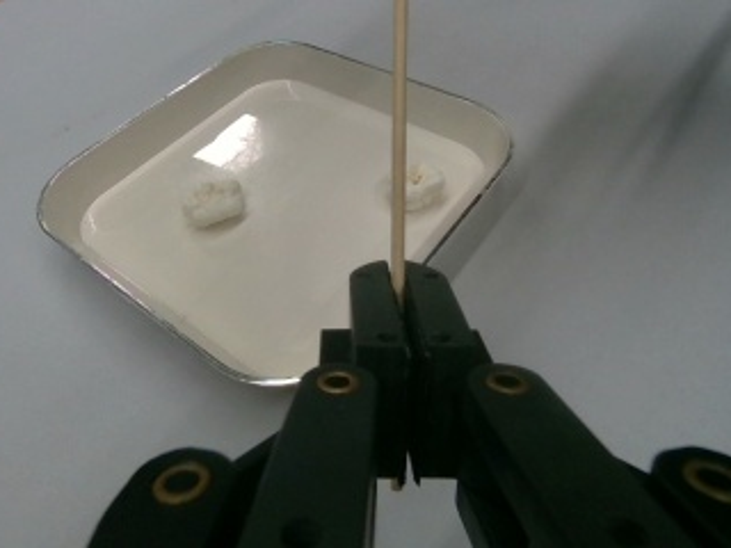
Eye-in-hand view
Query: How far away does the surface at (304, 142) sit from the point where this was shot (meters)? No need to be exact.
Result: 0.23 m
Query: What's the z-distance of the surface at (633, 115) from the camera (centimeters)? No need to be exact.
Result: 23 cm
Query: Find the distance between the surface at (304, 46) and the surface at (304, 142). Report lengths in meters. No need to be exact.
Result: 0.06 m
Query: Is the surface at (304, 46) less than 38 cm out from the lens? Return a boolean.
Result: true
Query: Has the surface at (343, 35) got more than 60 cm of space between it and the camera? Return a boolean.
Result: false
